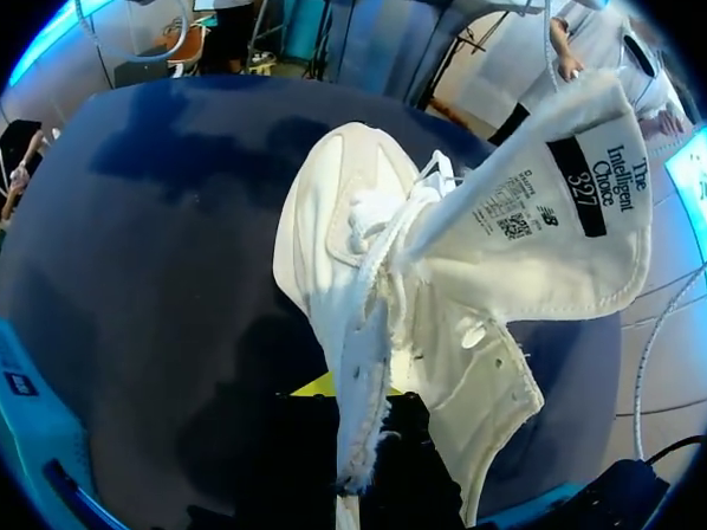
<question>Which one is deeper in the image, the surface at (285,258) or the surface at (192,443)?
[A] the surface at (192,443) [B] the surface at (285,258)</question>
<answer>[A] the surface at (192,443)</answer>
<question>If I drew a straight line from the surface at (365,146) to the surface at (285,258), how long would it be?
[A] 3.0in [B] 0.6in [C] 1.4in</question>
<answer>[A] 3.0in</answer>
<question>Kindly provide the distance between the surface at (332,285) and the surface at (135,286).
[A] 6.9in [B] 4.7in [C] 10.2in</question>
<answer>[C] 10.2in</answer>
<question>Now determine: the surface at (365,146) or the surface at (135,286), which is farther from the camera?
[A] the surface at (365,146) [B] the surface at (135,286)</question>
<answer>[B] the surface at (135,286)</answer>
